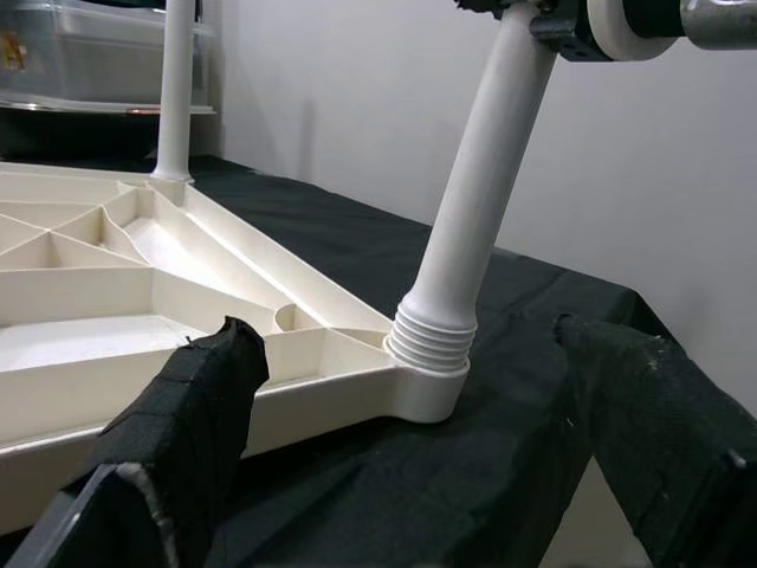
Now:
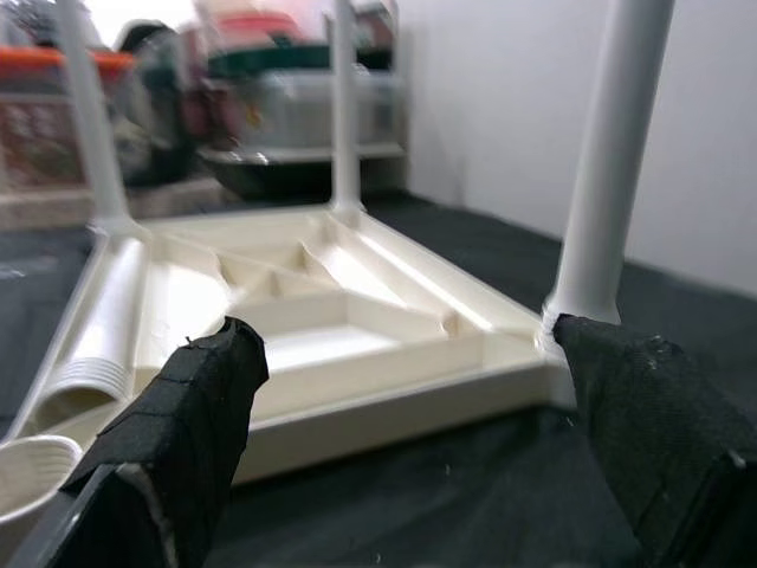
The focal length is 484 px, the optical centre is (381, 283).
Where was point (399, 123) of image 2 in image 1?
[209, 80]
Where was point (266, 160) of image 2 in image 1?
[34, 105]
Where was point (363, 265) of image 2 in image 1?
[181, 243]
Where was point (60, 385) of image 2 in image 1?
out of view
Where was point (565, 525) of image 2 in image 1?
[447, 518]
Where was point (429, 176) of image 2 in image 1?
[244, 142]
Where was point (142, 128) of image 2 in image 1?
out of view
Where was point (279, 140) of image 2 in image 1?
[53, 83]
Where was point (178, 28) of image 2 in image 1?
out of view
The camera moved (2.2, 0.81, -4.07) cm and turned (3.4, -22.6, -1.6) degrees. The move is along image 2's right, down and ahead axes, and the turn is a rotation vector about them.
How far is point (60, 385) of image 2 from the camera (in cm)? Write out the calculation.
Same point in image 1: out of view, so can't triangulate
Estimated depth ≈ 25.6 cm
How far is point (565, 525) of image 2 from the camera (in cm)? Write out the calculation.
Same point in image 1: (447, 518)
Lens distortion: small
Without the rotation = (447, 518) rotated by (-3.4, 22.6, 1.6) degrees = (662, 598)
Disparity in x = 662 - 565 = 97 px
Pixels from centre = 662 - 381 = 281 px
Depth = (focal length × move right - pixels from centre × move ahead) / disparity = (484 × 2.2 - 281 × (-4.07)) / 97 = (1064.8 - (-1143.67)) / 97 = 2208.47 / 97 = 22.8 cm
